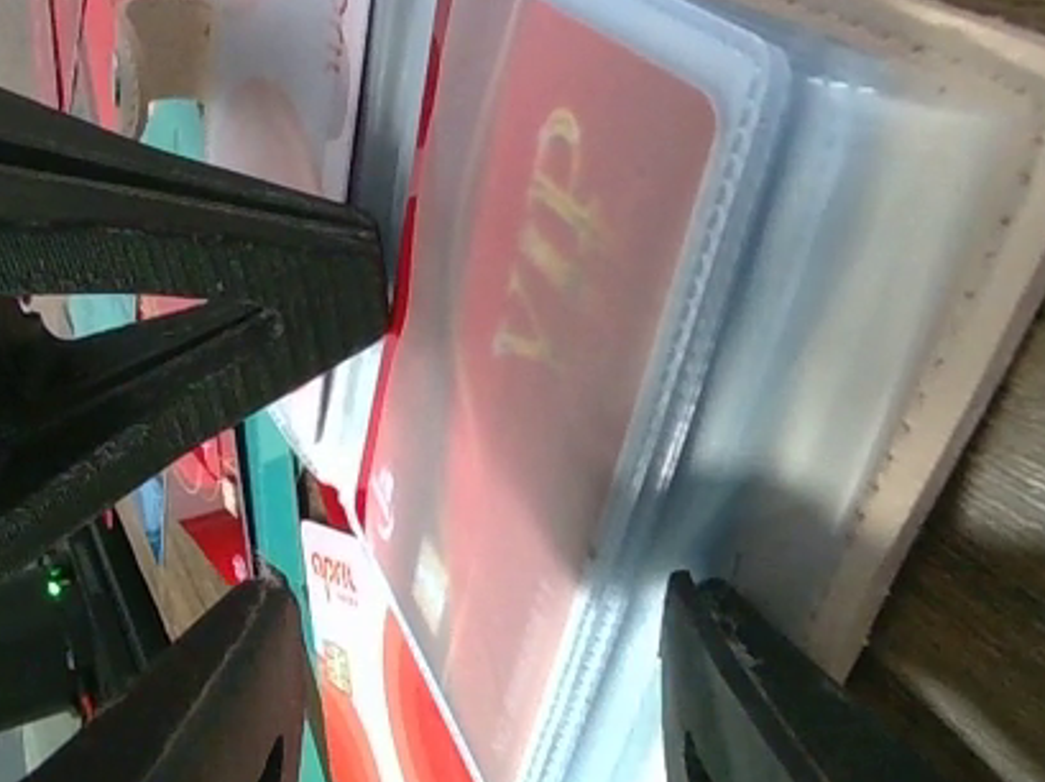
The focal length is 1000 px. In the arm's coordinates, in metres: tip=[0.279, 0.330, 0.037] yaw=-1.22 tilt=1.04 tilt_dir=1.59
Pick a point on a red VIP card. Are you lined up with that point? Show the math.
Red VIP card: at (563, 149)
Going straight down, the gripper lands at: (565, 613)
Gap right in the picture ≈ -0.002 m
Gap up in the picture ≈ 0.047 m
Picture right, in the arm's axes = (cos(yaw), sin(yaw)) = (cos(-1.22), sin(-1.22)) = (0.344, -0.939)
Picture up, in the arm's axes = (-sin(yaw), cos(yaw)) = (0.939, 0.344)
Move = gap right × picture right + gap up × picture up = -0.002 × (0.344, -0.939) + 0.047 × (0.939, 0.344) = (0.043, 0.018) m
Target = tip + move = (0.279, 0.330) + (0.043, 0.018) = (0.322, 0.348) m
Length of the move = √(0.043² + 0.018²) = 0.047 m
Lined up (within 0.02 m)? 0.047 ≥ 0.02, so no
